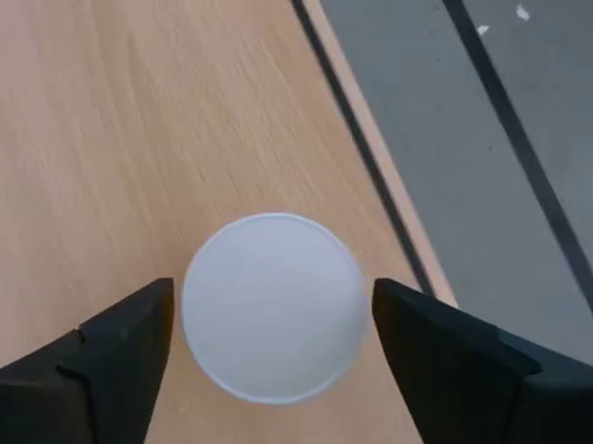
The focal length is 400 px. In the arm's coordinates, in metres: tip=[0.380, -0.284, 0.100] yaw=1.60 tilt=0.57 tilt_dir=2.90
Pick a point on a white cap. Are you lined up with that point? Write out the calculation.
White cap: pixel (274, 301)
Spot straight below the gripper: (279, 293)
Error right in the image ~ -0.005 m
Error up in the image ~ -0.002 m
Image right, in the arm's axes = (cos(yaw), sin(yaw)) = (cos(1.60), sin(1.60)) = (-0.029, 1.000)
Image up, in the arm's axes = (-sin(yaw), cos(yaw)) = (-1.000, -0.029)
Move = error right * image right + error up * image up = -0.005 * (-0.029, 1.000) + (-0.002) * (-1.000, -0.029) = (0.002, -0.005) m
New position = tip + move = (0.380, -0.284) + (0.002, -0.005) = (0.382, -0.289) m
Length of the move = sqrt(0.002**2 + (-0.005)**2) = 0.005 m
Lined up (within 0.02 m)? 0.005 < 0.02, so yes
